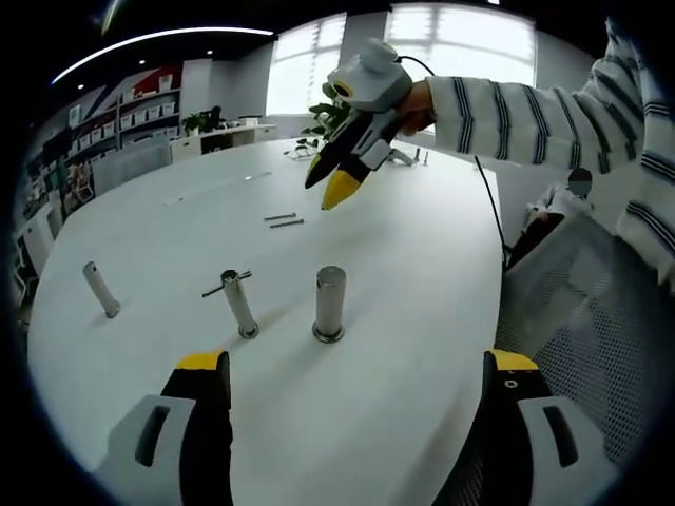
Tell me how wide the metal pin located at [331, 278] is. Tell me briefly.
The width of the metal pin located at [331, 278] is 0.7 inches.
